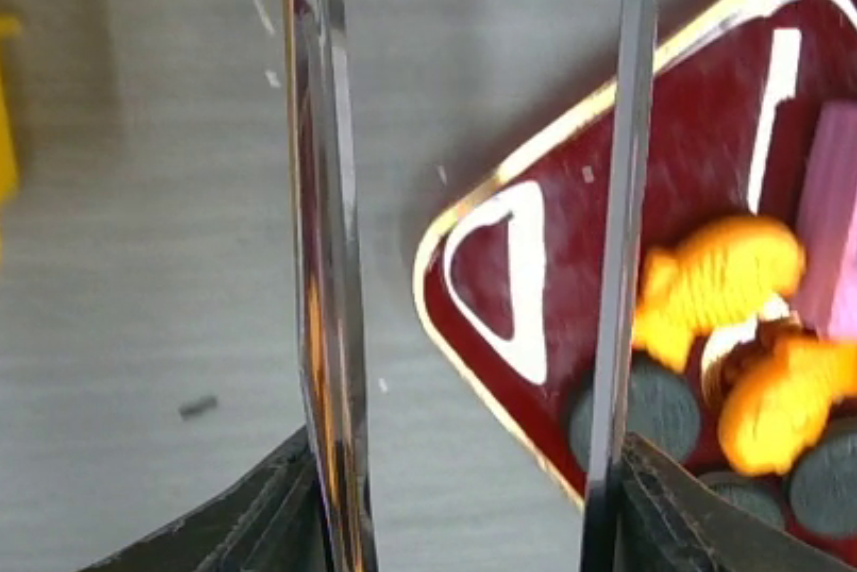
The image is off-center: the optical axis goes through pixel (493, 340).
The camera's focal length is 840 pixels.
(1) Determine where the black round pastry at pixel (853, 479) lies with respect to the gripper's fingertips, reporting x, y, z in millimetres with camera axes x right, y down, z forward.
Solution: (131, 31, 145)
